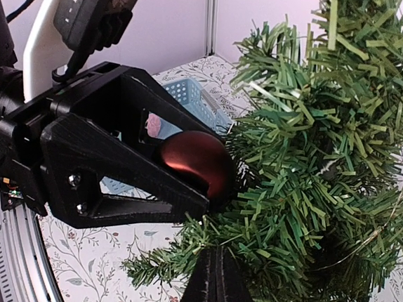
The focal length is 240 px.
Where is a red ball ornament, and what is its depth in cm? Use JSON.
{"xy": [194, 160], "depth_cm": 11.2}
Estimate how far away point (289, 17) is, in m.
0.558
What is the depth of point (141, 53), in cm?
74.0
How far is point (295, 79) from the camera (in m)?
0.085
